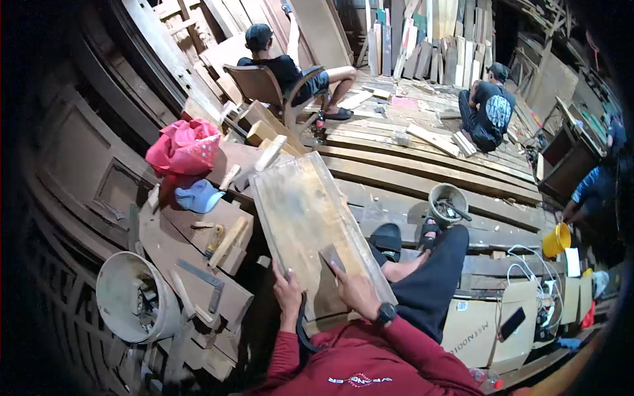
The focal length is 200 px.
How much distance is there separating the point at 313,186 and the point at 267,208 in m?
0.169

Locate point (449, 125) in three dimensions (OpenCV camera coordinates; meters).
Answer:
(1.447, -0.804, 1.917)

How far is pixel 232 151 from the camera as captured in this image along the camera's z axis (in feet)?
2.868

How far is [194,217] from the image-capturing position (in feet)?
2.244

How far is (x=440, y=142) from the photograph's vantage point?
154.9 cm

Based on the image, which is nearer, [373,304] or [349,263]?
[373,304]

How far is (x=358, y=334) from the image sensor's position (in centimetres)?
42.7

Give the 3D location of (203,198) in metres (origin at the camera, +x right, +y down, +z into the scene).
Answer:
(-0.486, 0.015, 0.715)

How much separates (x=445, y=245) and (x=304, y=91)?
143.3 cm

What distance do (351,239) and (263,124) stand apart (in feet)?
3.004

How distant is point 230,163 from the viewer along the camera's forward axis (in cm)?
82.6

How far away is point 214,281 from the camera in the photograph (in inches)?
21.57

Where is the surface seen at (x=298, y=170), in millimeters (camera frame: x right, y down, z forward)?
(-88, -82, 699)

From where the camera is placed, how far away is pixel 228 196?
0.764 m

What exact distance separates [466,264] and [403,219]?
0.673 meters

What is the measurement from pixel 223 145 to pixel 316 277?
0.811 metres

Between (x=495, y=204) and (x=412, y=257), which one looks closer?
(x=412, y=257)

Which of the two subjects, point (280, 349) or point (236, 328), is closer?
point (280, 349)

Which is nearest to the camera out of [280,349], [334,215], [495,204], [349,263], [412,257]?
[280,349]

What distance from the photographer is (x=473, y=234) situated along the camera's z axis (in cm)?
118.8

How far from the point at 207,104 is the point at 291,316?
125.8 cm

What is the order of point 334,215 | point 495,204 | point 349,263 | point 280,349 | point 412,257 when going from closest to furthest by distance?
point 280,349, point 349,263, point 334,215, point 412,257, point 495,204

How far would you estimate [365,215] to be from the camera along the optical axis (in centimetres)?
142.2
